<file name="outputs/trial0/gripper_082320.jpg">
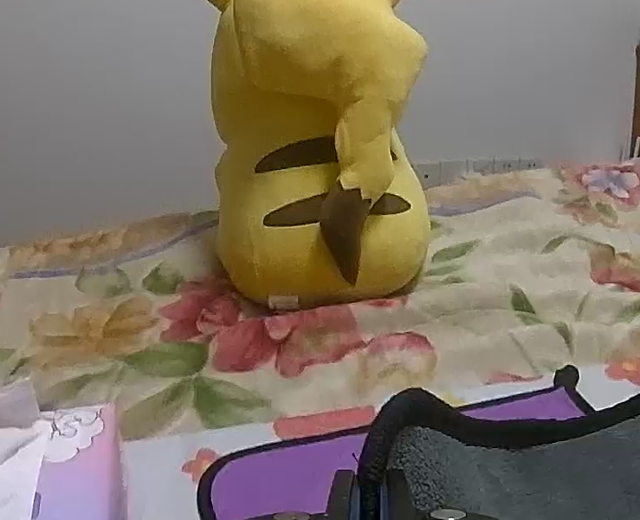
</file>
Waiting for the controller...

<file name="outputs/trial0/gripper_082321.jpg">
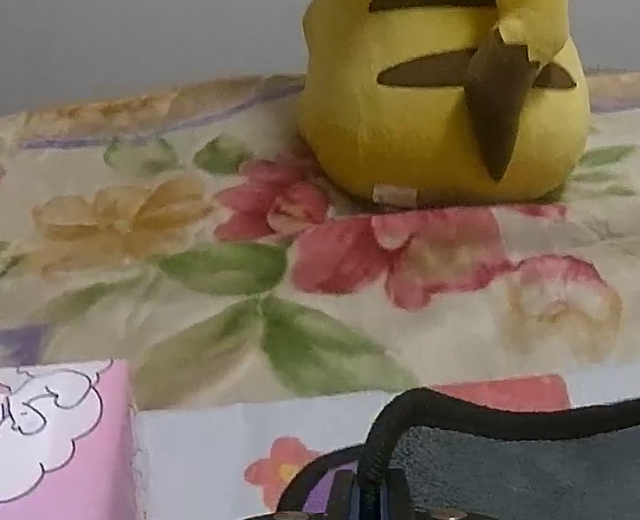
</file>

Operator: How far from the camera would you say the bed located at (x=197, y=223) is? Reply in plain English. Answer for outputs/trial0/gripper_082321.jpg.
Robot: The range from the camera to the bed located at (x=197, y=223) is 18.5 in.
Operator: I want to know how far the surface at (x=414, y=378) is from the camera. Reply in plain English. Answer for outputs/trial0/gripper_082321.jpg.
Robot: The depth of the surface at (x=414, y=378) is 12.6 in.
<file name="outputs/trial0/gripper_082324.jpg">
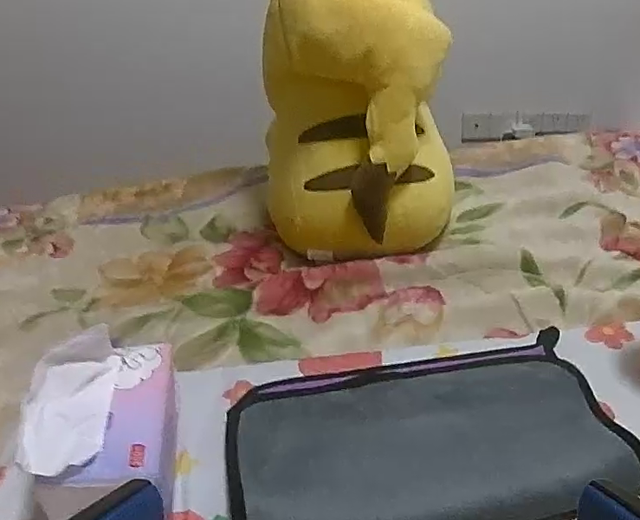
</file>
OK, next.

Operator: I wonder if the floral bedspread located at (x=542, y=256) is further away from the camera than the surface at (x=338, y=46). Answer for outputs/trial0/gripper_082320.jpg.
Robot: Yes.
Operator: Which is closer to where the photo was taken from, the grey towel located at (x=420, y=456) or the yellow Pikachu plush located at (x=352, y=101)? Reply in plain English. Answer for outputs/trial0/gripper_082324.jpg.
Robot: Measured from the camera, the closer of the grey towel located at (x=420, y=456) and the yellow Pikachu plush located at (x=352, y=101) is the grey towel.
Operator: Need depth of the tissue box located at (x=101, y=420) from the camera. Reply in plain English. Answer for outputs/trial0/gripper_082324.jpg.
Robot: The tissue box located at (x=101, y=420) appears at a camera distance of 16.8 in.
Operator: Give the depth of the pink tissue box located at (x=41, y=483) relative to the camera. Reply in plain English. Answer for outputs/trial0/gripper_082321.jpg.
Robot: From the lens, the pink tissue box located at (x=41, y=483) is about 6.2 in away.
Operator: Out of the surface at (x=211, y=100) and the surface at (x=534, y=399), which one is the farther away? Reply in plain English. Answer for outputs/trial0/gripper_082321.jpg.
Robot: Measured from the camera, the farther of the surface at (x=211, y=100) and the surface at (x=534, y=399) is the surface at (x=211, y=100).
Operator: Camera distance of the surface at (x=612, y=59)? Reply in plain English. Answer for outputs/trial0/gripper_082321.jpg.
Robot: The surface at (x=612, y=59) has a depth from the camera of 59.9 in.
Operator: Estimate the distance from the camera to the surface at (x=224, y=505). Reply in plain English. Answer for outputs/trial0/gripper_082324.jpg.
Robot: The distance between the camera and the surface at (x=224, y=505) comes out to 17.1 in.
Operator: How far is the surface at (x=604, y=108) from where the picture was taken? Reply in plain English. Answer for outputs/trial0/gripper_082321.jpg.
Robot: The distance between the camera and the surface at (x=604, y=108) comes out to 27.0 in.
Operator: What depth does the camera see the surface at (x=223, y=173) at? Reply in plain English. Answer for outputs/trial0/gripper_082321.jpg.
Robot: The surface at (x=223, y=173) lies at roughly 21.2 in from the camera.
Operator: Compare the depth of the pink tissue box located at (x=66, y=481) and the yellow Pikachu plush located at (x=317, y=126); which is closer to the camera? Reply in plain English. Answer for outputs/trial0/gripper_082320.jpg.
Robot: Of the pink tissue box located at (x=66, y=481) and the yellow Pikachu plush located at (x=317, y=126), the one in front from the camera's view is the pink tissue box.
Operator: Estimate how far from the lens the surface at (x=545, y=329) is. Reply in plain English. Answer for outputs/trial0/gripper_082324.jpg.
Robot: Relative to the camera, the surface at (x=545, y=329) sits at a depth of 23.6 in.
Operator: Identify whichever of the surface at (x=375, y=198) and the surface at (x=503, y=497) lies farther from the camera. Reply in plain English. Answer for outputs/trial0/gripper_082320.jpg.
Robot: Of the two, the surface at (x=375, y=198) and the surface at (x=503, y=497), the farther is the surface at (x=375, y=198).
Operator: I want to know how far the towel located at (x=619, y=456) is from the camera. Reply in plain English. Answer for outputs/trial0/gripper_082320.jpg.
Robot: The towel located at (x=619, y=456) has a depth from the camera of 7.8 in.
